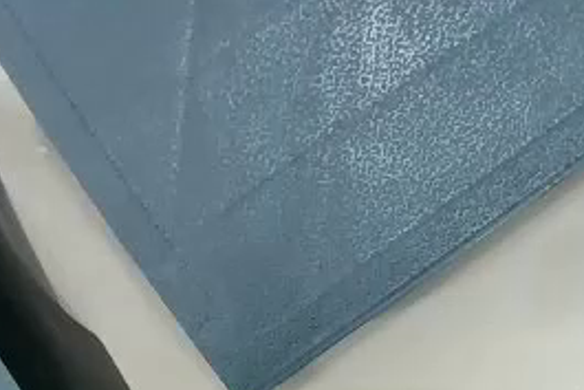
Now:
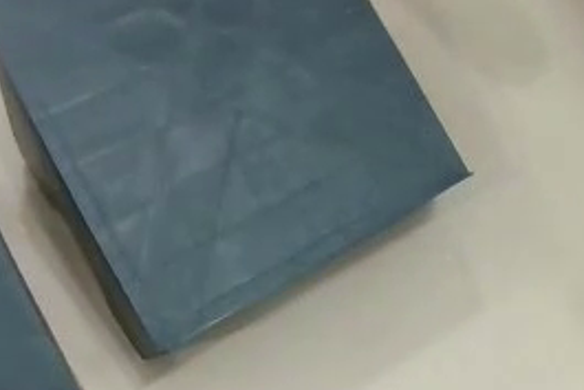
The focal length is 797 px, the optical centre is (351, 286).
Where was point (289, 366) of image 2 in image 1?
[523, 361]
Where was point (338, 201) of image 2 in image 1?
out of view
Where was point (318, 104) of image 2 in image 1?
out of view
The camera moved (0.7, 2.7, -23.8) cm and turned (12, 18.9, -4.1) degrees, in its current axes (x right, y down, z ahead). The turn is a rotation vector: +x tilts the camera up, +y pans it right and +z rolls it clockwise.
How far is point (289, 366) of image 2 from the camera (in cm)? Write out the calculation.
Same point in image 1: (523, 361)
Lens distortion: small
With the camera's turn undone = (523, 361) rotated by (-12, -18.9, 4.1) degrees = (246, 537)
Parallax in y = 537 - 366 = 171 px
Pixels from centre = 537 - 286 = 251 px
Depth = (focal length × move down - pixels from centre × move ahead) / parallax = (797 × 2.7 - 251 × (-23.8)) / 171 = (2151.9 - (-5973.8)) / 171 = 8125.7 / 171 = 47.5 cm
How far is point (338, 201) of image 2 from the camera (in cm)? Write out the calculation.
Same point in image 1: out of view, so can't triangulate
Estimated depth ≈ 44.7 cm
